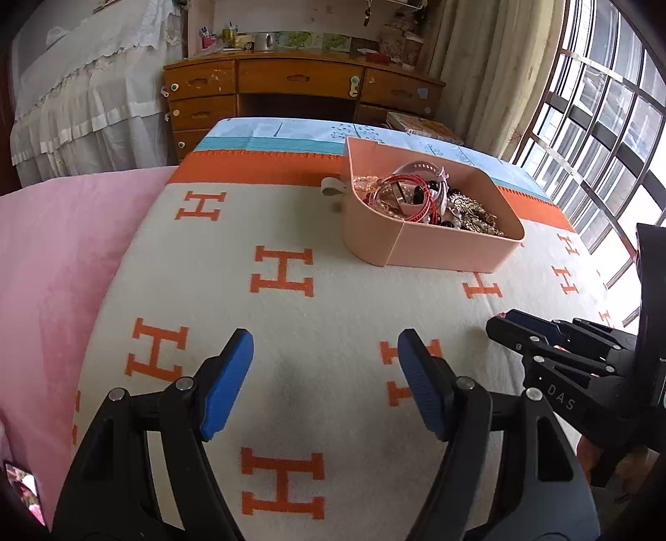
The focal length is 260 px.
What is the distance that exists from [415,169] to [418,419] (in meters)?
0.230

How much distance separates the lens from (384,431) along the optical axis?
123mm

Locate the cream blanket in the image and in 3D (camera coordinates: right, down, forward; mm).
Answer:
(333, 291), at (5, 22, 183)

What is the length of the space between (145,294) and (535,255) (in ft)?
1.355

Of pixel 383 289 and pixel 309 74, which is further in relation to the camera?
pixel 309 74

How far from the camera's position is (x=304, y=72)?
2.573 ft

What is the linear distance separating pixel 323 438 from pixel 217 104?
1.149 metres

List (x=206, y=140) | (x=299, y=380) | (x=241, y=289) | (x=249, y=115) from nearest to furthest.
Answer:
(x=299, y=380) < (x=241, y=289) < (x=206, y=140) < (x=249, y=115)

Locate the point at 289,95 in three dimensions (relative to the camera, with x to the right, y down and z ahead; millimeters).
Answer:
(-156, -697, 909)

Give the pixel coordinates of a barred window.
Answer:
(591, 125)

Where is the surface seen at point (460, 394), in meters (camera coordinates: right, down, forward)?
(0.045, 0.044, 0.068)

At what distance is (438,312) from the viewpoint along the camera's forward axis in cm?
18.1

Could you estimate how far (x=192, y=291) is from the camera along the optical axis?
0.168 m

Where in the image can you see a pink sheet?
(54, 250)

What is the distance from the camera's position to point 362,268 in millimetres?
200

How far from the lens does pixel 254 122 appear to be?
1.225 ft

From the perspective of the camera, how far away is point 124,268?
17.0cm

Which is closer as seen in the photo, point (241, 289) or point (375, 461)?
point (375, 461)

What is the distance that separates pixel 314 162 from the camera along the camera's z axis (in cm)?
29.5

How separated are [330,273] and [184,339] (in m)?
0.117
